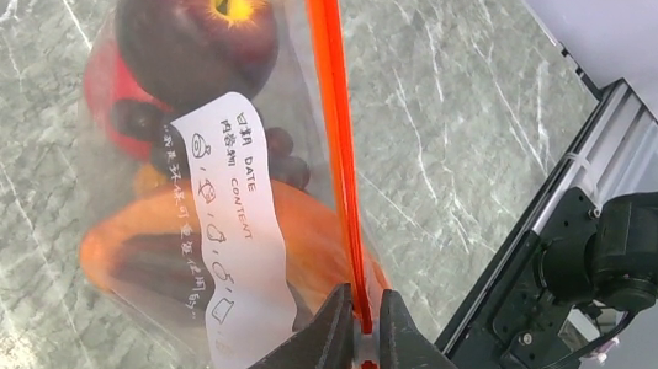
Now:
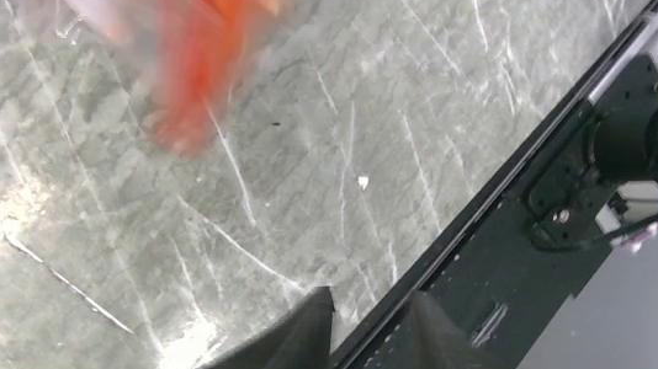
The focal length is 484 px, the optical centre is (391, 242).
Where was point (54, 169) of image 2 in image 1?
[59, 355]
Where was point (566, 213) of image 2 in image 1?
[528, 336]
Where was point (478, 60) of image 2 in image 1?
[430, 212]
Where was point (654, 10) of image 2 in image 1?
[576, 151]
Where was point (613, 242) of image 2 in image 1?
[579, 358]
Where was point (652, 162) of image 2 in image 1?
[595, 287]
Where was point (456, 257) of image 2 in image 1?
out of view
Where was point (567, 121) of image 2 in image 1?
[517, 252]
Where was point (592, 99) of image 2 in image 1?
[536, 230]
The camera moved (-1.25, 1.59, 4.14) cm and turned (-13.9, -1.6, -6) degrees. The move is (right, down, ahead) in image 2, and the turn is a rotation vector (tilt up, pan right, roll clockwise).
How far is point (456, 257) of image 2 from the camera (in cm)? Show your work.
In image 1: out of view, so can't triangulate
Estimated depth ~ 38.2 cm
